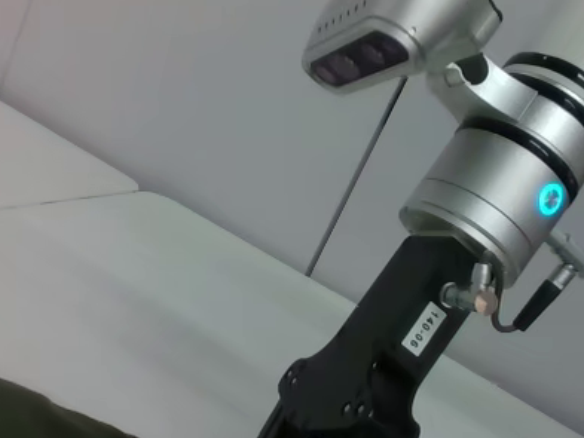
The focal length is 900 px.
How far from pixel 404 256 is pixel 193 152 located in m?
0.541

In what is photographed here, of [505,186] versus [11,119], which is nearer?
[505,186]

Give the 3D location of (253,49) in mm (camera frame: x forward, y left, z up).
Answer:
(852, 36, 157)

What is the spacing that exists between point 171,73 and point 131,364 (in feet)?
1.363

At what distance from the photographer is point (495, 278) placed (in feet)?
1.183

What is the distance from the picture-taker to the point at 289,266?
0.859 meters

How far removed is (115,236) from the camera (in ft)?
2.397

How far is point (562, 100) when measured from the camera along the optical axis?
0.369 metres

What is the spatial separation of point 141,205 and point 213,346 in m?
0.256

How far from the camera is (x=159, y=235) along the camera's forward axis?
782 millimetres

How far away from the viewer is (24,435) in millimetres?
393

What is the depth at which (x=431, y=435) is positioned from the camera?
63.6 centimetres

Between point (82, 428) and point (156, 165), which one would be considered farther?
point (156, 165)

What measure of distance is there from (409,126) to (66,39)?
36.3 centimetres

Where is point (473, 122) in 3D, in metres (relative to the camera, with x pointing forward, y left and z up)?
(0.381, -0.075, 0.040)

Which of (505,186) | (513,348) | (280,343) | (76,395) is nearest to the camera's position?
(505,186)

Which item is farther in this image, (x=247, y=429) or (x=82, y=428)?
(x=247, y=429)

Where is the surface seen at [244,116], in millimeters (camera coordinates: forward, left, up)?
(864, 45, 97)

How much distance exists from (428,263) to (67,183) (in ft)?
1.671

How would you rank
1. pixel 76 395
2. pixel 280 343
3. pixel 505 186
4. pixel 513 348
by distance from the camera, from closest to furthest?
pixel 505 186
pixel 76 395
pixel 280 343
pixel 513 348

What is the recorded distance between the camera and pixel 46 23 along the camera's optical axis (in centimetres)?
92.9

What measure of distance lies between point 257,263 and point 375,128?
0.162 meters

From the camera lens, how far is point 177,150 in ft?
2.938
